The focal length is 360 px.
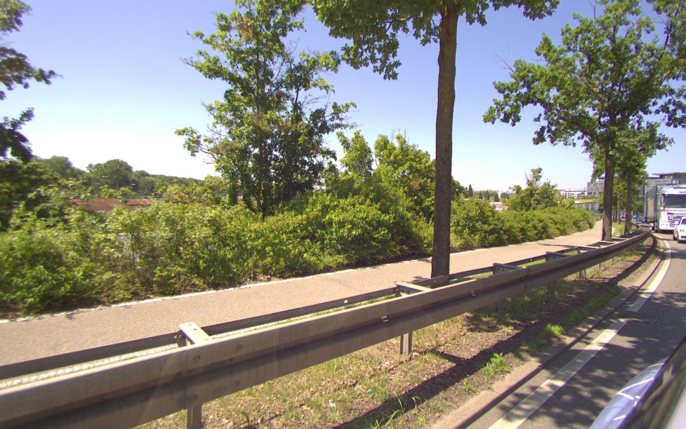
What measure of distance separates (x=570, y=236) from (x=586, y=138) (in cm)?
870

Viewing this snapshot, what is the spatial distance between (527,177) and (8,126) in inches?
1306

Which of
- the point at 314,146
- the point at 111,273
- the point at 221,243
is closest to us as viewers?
the point at 111,273

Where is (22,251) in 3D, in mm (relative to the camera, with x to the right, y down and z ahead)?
(-3886, 429, 4351)

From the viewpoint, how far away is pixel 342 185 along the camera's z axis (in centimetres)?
1122

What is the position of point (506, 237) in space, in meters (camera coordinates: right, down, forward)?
(6.24, 0.84, 14.07)

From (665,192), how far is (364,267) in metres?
35.0

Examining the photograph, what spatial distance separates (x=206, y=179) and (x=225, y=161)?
1.07 metres

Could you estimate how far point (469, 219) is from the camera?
40.6ft

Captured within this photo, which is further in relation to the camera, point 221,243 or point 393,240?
point 393,240

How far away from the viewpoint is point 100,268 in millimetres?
4969

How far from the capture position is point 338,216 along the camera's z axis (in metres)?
8.01

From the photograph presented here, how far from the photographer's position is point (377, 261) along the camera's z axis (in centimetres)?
855

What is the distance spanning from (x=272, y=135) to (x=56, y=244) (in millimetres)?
5237

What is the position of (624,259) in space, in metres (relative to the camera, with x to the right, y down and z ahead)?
(7.77, 1.20, 10.25)

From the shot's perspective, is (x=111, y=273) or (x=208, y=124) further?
(x=208, y=124)

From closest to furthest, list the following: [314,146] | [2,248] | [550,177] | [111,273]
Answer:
[2,248]
[111,273]
[314,146]
[550,177]

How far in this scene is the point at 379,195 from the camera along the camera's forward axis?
387 inches

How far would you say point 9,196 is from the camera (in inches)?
415

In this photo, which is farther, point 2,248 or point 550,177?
point 550,177

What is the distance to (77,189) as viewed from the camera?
541cm

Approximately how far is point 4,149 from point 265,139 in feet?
24.4

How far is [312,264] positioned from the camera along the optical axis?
7.25 m
